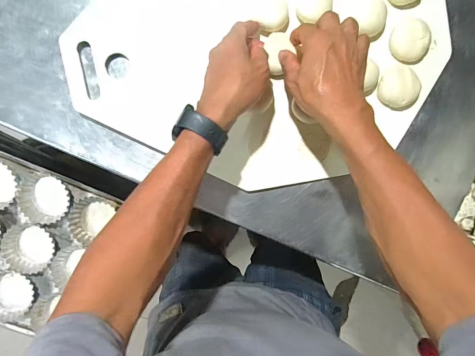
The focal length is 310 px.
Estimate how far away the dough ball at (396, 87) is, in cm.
42.0
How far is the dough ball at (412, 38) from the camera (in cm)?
41.8
